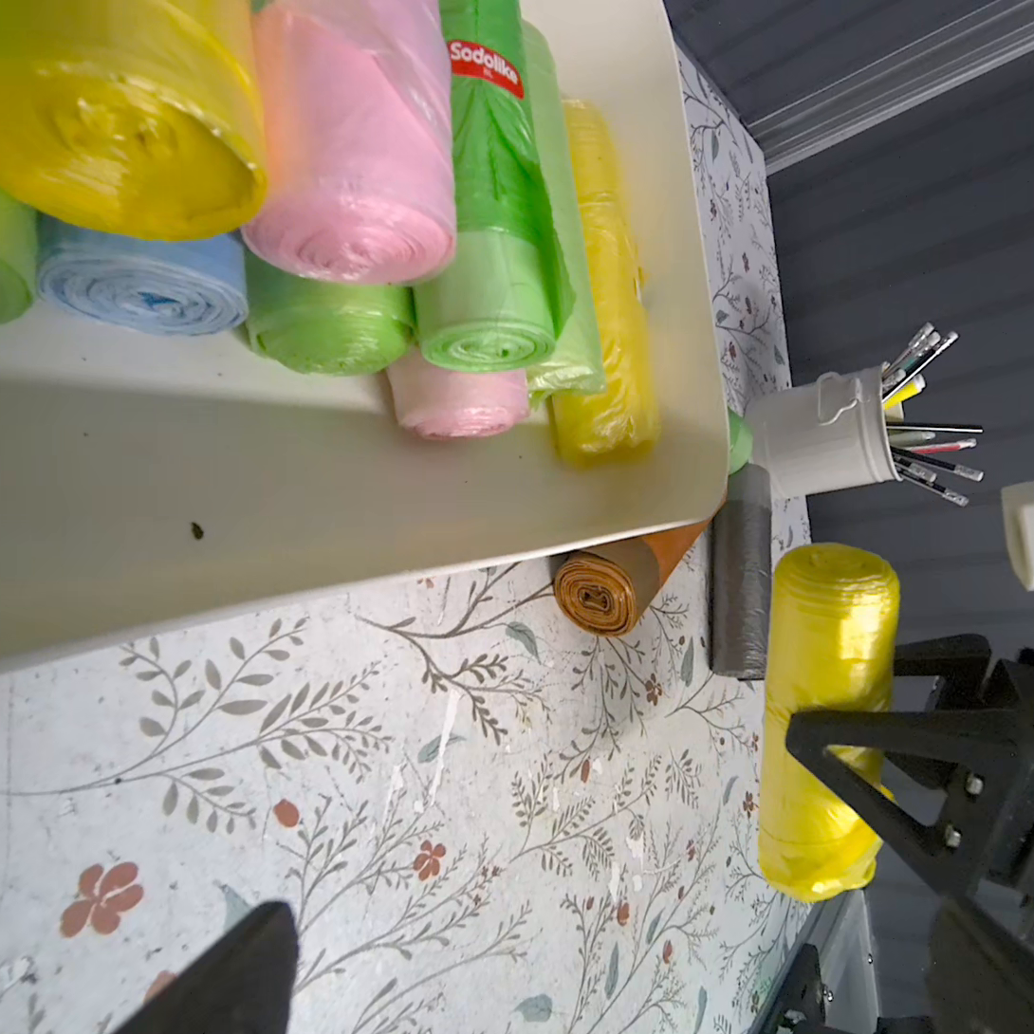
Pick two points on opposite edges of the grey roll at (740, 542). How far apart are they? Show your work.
Actual size ≈ 14.1 cm
Edges: (740, 469), (740, 678)
Size in pixels = 678 − 469 = 209 px
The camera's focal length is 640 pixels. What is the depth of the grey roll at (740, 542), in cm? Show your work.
Distance from the camera = focal length × actual size ÷ size in pixels = 640 × 14.1 ÷ 209 = 43.2 cm
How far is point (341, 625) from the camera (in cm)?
22.1
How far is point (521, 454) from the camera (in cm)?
30.2
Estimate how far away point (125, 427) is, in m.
0.170
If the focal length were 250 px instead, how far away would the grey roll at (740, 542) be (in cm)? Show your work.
Distance from the camera = focal length × actual size ÷ size in pixels = 250 × 14.1 ÷ 209 = 16.9 cm
